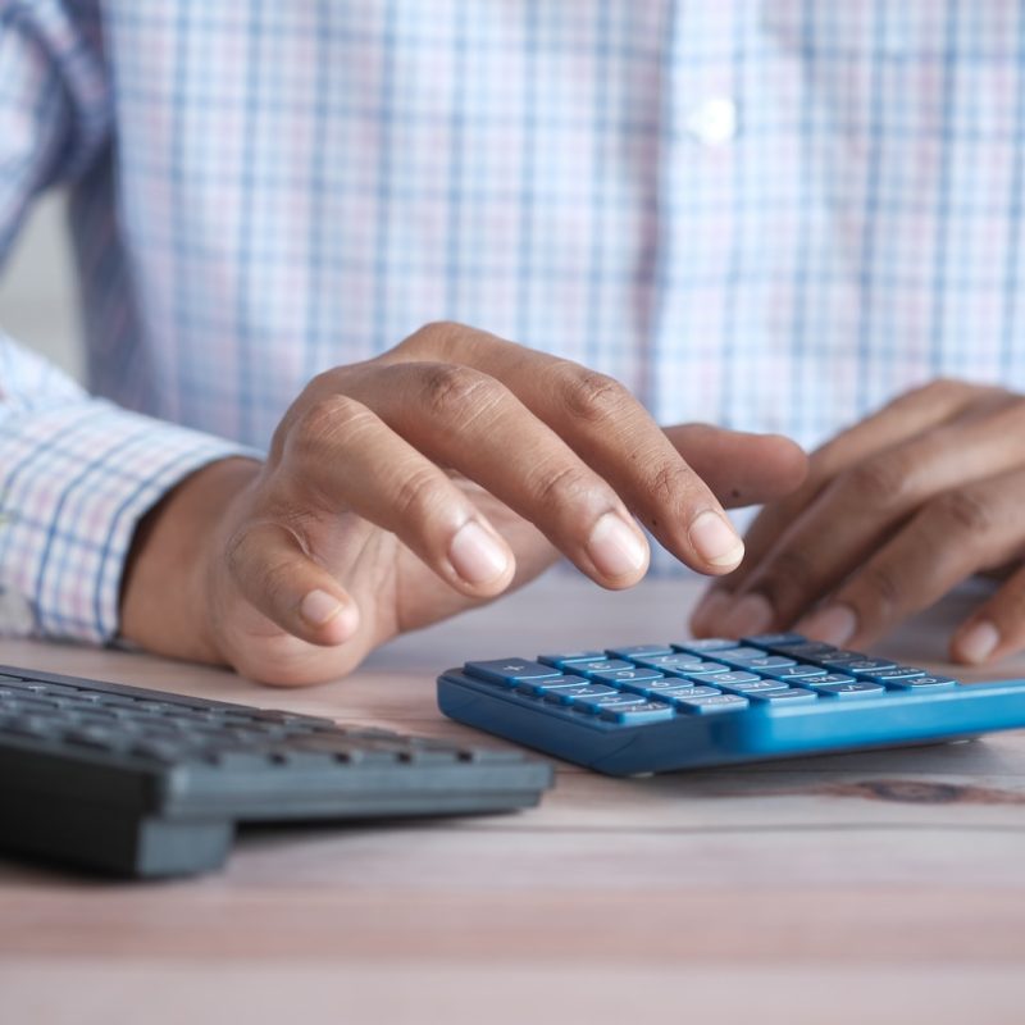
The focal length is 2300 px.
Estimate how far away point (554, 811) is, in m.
0.419
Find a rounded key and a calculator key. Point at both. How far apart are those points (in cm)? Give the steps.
Rounded key: at (638, 713), depth: about 44.3 cm
Calculator key: at (510, 670), depth: about 48.9 cm
Gap across the image: about 2.5 cm
Depth gap = 48.9 - 44.3 = 4.6 cm
Total distance = sqrt(gap across the image^2 + depth gap^2) = sqrt(2.5^2 + 4.6^2) = 5.2 cm
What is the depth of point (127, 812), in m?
0.370
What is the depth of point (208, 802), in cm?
37.2
